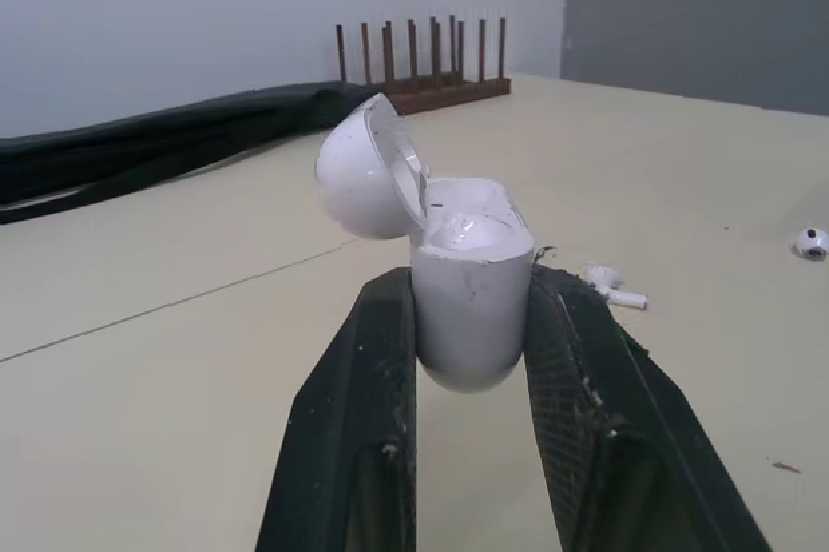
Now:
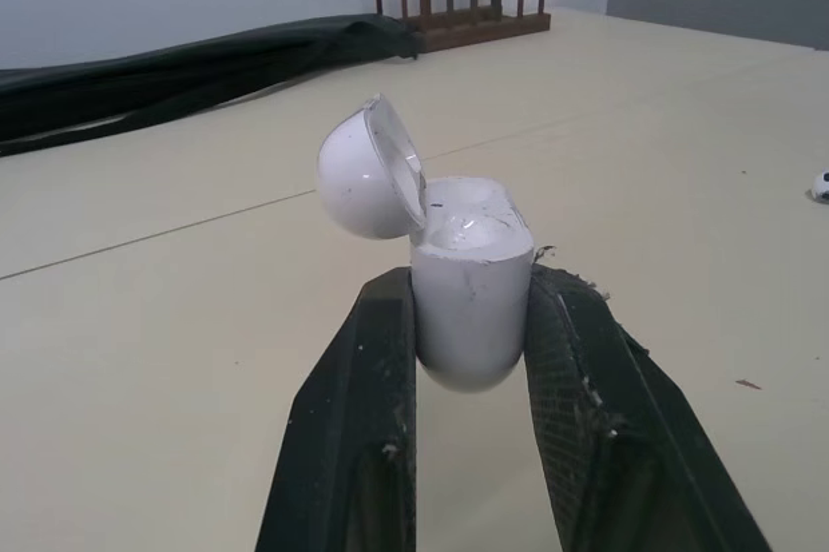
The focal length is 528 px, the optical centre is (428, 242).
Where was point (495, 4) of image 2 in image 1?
[456, 70]
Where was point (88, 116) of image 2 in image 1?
[38, 191]
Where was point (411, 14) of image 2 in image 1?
[375, 80]
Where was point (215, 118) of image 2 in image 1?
[178, 189]
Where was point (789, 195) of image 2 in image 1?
[775, 252]
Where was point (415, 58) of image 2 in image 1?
hidden
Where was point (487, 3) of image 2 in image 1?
[448, 69]
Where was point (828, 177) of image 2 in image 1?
[811, 233]
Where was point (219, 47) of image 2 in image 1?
[182, 117]
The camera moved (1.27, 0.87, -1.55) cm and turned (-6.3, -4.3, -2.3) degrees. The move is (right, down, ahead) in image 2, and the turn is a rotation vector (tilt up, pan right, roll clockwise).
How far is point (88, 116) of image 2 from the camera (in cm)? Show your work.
Same point in image 1: (38, 191)
Lens distortion: small
Without the rotation = (38, 191) rotated by (6.3, 4.3, 2.3) degrees = (93, 121)
Shift in x = 93 - 88 = 5 px, too small to triangulate
Estimated depth ≈ 43.7 cm
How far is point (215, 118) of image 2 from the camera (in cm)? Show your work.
Same point in image 1: (178, 189)
Lens distortion: small
Without the rotation = (178, 189) rotated by (6.3, 4.3, 2.3) degrees = (224, 123)
Shift in x = 224 - 215 = 9 px, too small to triangulate
Estimated depth ≈ 45.1 cm
